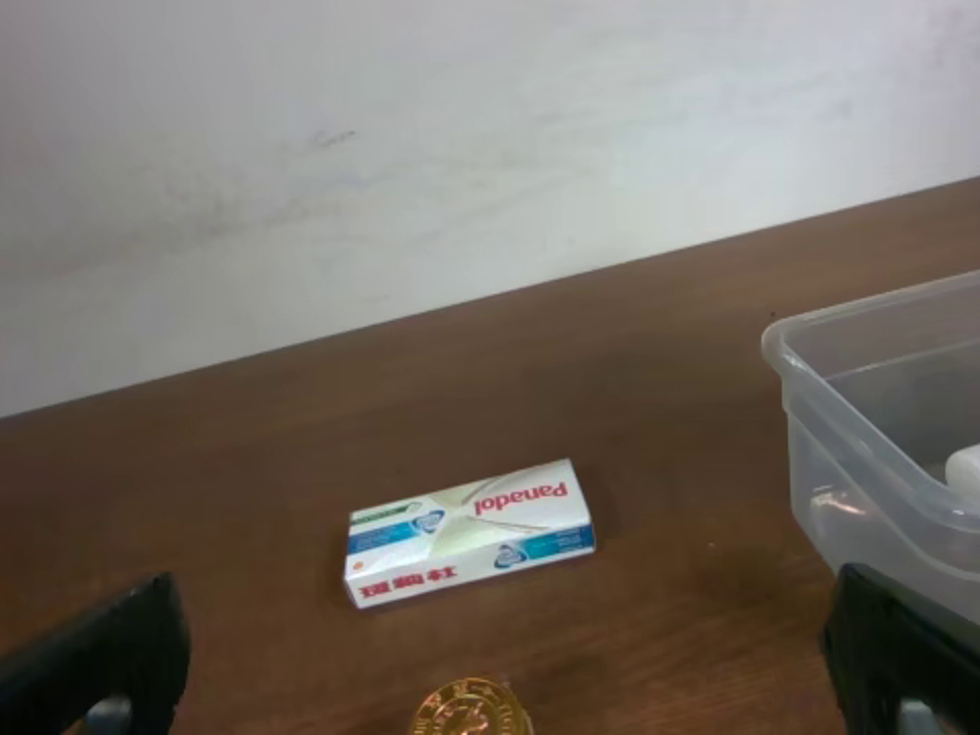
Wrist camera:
Prompt: Would you mind estimating how wide the box at [495, 527] is?
a: 1.9 inches b: 3.2 inches
Response: a: 1.9 inches

Prompt: How far apart are the box at [495, 527] and the small gold-capped jar at [480, 705] in real space, point to point?
a: 4.6 inches b: 10.1 inches c: 2.1 inches d: 1.0 inches
Response: a: 4.6 inches

Prompt: How long is the box at [495, 527] at its longest point?
a: 8.8 inches b: 4.8 inches
Response: b: 4.8 inches

